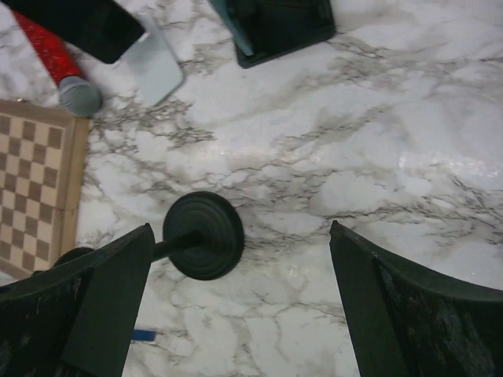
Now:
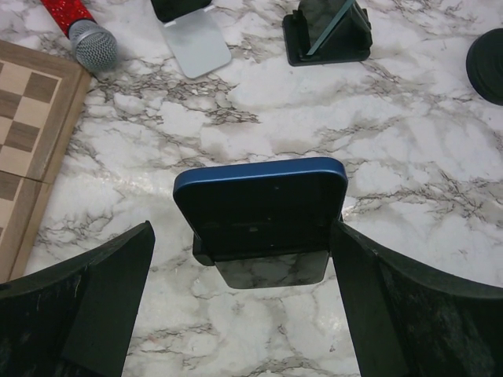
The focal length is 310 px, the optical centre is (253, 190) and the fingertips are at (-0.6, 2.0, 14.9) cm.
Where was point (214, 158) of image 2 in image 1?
[179, 180]
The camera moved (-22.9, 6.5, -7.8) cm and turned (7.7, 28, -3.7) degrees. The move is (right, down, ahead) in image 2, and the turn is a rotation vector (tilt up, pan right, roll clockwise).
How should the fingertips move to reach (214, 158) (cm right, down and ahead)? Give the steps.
In image 1: (179, 180)
Lens distortion: small
Without the rotation = (179, 180) rotated by (-7.7, -28, 3.7) degrees = (-22, 214)
Disparity in x = -22 − 214 = -236 px
Pixels from centre = -22 − 253 = -275 px
Depth = (focal length × move right − pixels from centre × move ahead) / disparity = (310 × (-22.9) − (-275) × (-7.8)) / (-236) = (-7099 − 2145) / (-236) = -9244 / (-236) = 39.2 cm
Right of the camera = (x − centre x) × depth / focal length = (214 − 253) × 39.2 / 310 = -4.9 cm
Down from the camera = (y − centre y) × depth / focal length = (158 − 190) × 39.2 / 310 = -4.0 cm
Offset = (right, down, depth) − fingertips = (-4.9, -4.0, 39.2) − (-0.6, 2.0, 14.9) = (-4.3, -6.0, 24.3) cm
Between the fingers? no
